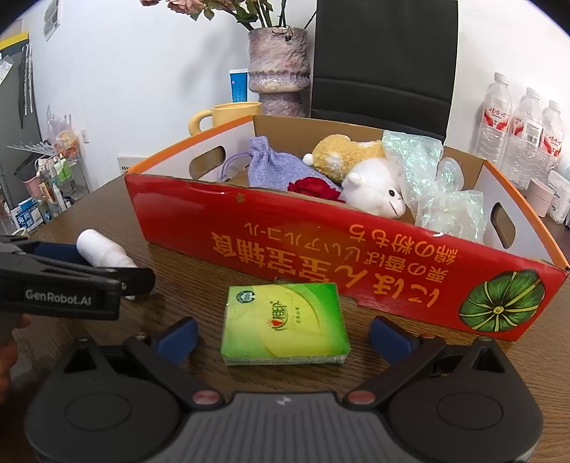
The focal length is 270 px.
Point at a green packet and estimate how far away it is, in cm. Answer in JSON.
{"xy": [271, 323], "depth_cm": 13.6}
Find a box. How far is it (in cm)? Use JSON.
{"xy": [398, 267], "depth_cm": 13.6}
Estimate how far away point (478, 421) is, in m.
0.038
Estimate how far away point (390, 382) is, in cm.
6.1
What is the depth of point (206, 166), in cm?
27.8
